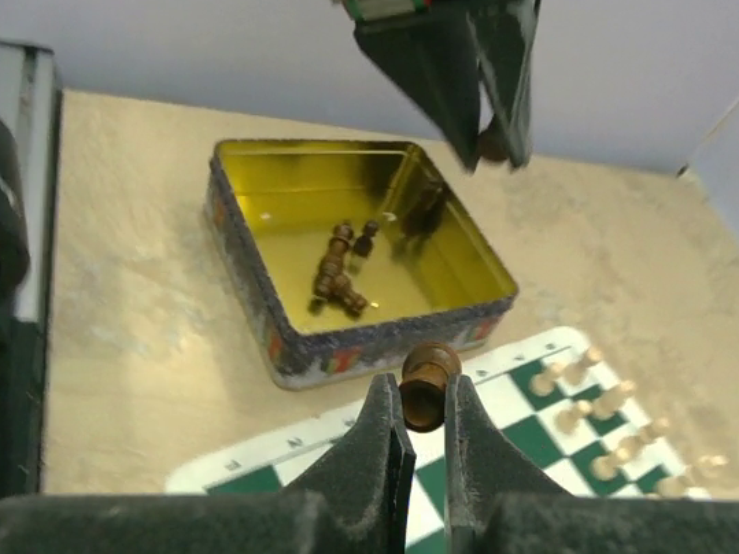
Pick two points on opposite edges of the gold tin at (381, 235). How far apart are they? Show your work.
Real span: about 18.1 cm
Opposite edges: (230, 273), (467, 214)
Span in pixels = sqrt((467 - 230)^2 + (273 - 214)^2) = 244 px
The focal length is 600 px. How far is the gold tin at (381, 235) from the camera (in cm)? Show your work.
Distance = focal length * real span / span in pixels = 600 * 18.1 / 244 = 44.5 cm
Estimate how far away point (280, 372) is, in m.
0.352
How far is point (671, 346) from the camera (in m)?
0.537
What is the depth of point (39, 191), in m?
0.381
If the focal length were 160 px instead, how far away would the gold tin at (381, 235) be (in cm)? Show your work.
Distance = focal length * real span / span in pixels = 160 * 18.1 / 244 = 11.9 cm
